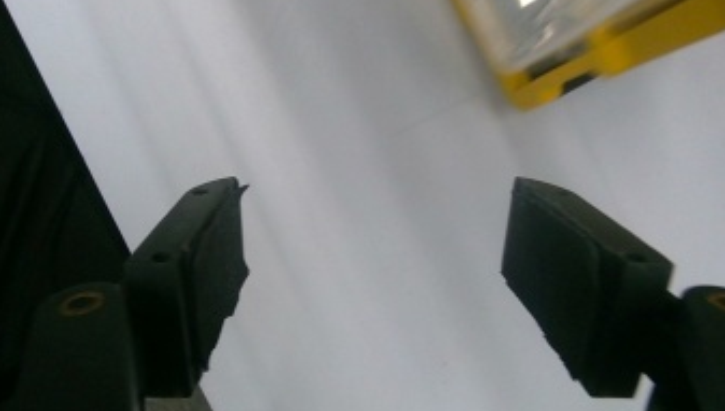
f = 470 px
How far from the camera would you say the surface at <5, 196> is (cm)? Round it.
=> Approx. 37cm
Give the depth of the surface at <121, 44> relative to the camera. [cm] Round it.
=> Approx. 33cm
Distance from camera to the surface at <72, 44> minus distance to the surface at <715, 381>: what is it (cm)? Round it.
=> Approx. 27cm
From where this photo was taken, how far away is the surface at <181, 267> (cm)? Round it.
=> Approx. 7cm
